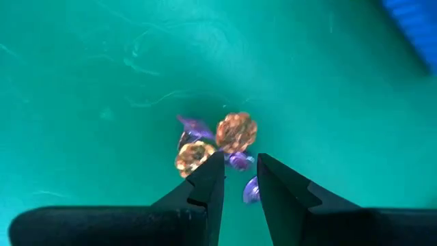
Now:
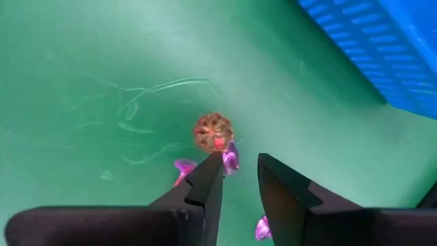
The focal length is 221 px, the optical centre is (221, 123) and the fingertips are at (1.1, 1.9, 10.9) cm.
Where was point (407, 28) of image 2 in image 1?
out of view
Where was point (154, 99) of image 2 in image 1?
[164, 37]
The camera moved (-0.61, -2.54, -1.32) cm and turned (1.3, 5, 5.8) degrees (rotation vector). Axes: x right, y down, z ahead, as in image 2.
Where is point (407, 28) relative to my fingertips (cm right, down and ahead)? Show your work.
In image 1: out of view, so can't triangulate
Depth by eye ≈ 9.9 cm
Right of the camera ≈ 8.5 cm
Down from the camera ≈ -4.3 cm
Offset = (right, down, depth) − fingertips = (8.5, -4.3, 9.9) − (1.1, 1.9, 10.9) = (7.4, -6.2, -1.0) cm
If I closed now, would that point be between the fingertips? no
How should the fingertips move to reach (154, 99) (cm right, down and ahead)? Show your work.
In image 1: (164, 37)
Lens distortion: small
With the camera's turn undone = (164, 37) rotated by (-1.3, -5, -5.8) degrees = (135, 48)
Parallax in y = 48 − 99 = -51 px
Pixels from centre = 48 − 123 = -75 px
Depth = (focal length × move down − pixels from centre × move ahead) / parallax = (221 × (-2.54) − (-75) × (-1.32)) / (-51) = (-561.34 − 99) / (-51) = -660.34 / (-51) = 12.9 cm
Right of the camera = (x − centre x) × depth / focal length = (154 − 221) × 12.9 / 221 = -3.9 cm
Down from the camera = (y − centre y) × depth / focal length = (99 − 123) × 12.9 / 221 = -1.4 cm
Offset = (right, down, depth) − fingertips = (-3.9, -1.4, 12.9) − (1.1, 1.9, 10.9) = (-5.0, -3.3, 2.0) cm
If I closed now, would that point be between the fingertips? no
